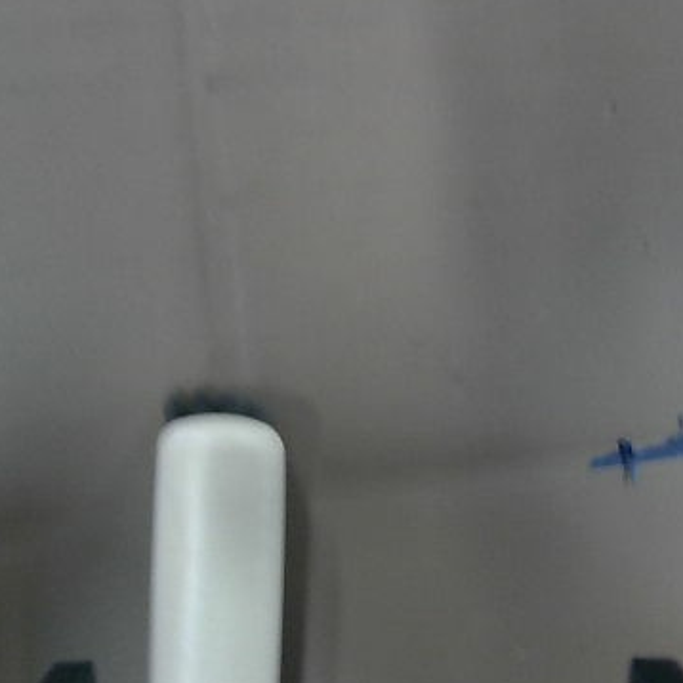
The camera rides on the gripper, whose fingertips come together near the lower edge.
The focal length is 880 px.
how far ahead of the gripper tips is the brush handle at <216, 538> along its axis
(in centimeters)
10.4 centimeters.
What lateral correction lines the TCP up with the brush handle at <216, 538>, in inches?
1.5 inches left.
